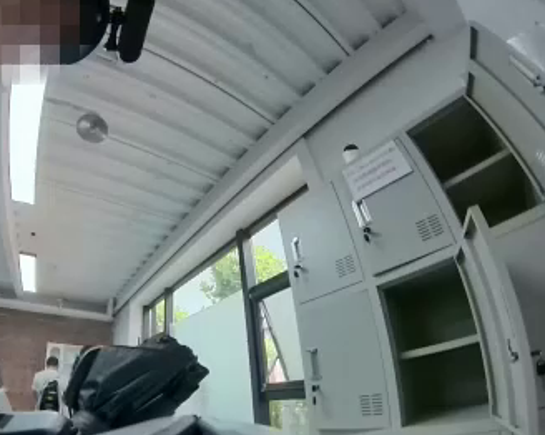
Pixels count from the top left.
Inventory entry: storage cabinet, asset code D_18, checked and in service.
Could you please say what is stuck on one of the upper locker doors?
A white paper sign with printed text is on one of the upper locker doors.
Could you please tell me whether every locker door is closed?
No, some are open.
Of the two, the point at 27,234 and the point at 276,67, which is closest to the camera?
The point at 276,67
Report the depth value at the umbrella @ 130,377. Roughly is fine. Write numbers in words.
Seventeen centimetres
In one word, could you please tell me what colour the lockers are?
Grey
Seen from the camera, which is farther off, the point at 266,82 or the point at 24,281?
The point at 24,281
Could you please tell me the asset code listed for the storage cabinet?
The asset code listed for the storage cabinet is D_18.
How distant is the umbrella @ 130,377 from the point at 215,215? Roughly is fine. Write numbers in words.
Two hundred forty-one centimetres
